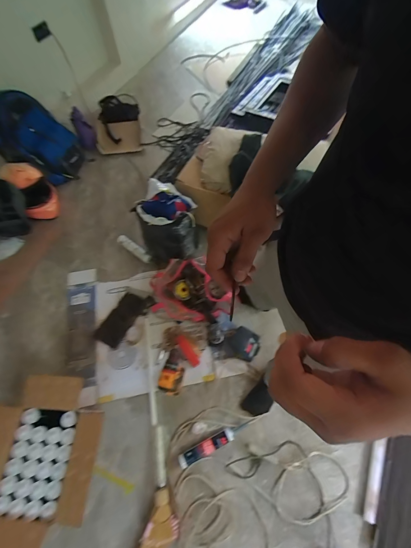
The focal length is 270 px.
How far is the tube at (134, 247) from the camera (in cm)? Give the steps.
Edge pixels: (118, 236), (150, 261)
True size: about 21.9 cm
Apparent size = sqrt((150 - 118)^2 + (261 - 236)^2) = 41 px
Depth = focal length * true size / apparent size = 270 * 21.9 / 41 = 144.2 cm
